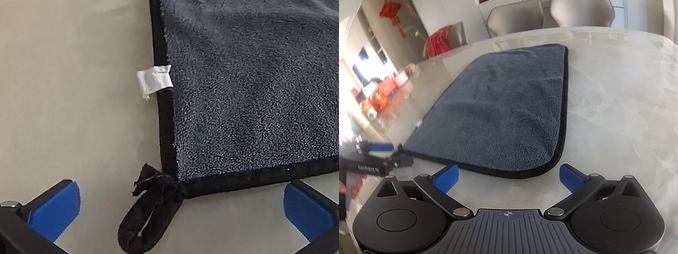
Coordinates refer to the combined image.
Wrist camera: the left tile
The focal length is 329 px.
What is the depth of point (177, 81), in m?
0.192
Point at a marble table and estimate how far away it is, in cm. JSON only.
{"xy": [5, 76], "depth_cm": 20.6}
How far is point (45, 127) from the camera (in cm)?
18.0
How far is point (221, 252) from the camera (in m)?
0.138
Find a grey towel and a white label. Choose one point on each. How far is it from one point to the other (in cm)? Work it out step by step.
Grey towel: at (303, 41), depth ≈ 21.7 cm
White label: at (154, 81), depth ≈ 19.4 cm
Gap in the image plane ≈ 10.7 cm
Depth gap = 21.7 − 19.4 = 2.3 cm
Total distance = √(gap in the image plane² + depth gap²) = √(10.7² + 2.3²) = 10.9 cm
